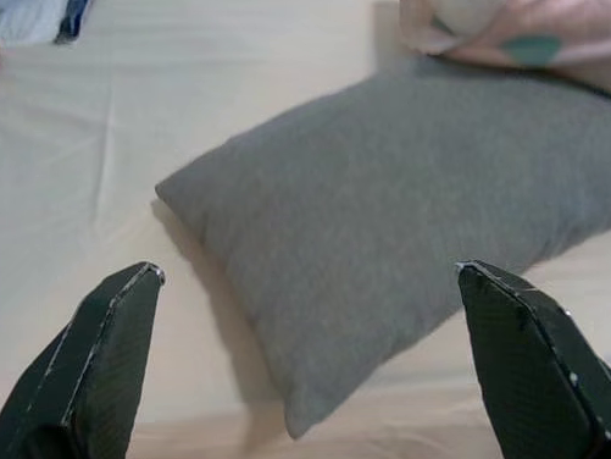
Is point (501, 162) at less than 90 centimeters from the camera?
Yes.
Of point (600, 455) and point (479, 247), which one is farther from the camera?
point (479, 247)
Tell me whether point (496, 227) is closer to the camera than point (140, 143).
Yes.
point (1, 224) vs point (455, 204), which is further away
point (1, 224)
